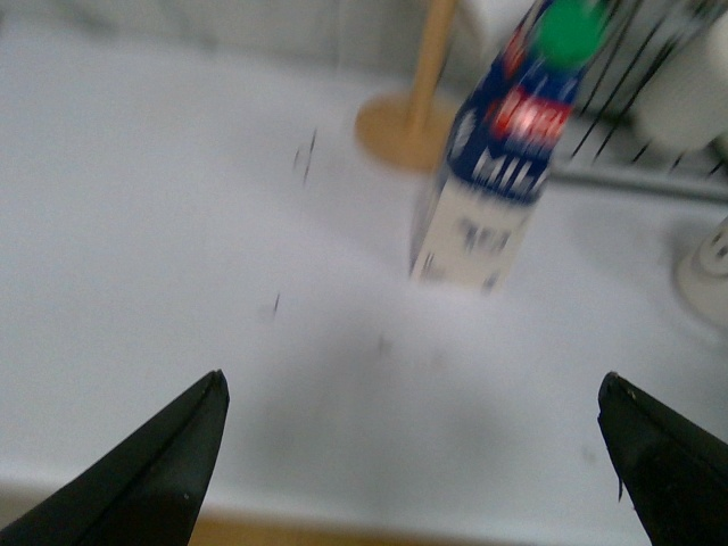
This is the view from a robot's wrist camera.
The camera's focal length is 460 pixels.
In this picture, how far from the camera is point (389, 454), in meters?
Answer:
0.295 m
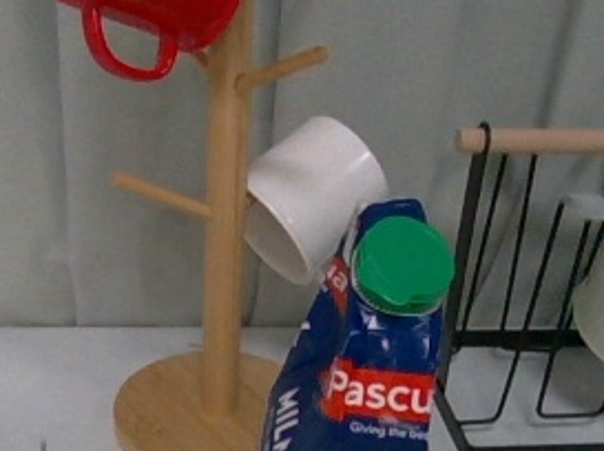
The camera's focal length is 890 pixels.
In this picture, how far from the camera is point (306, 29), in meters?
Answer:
0.519 m
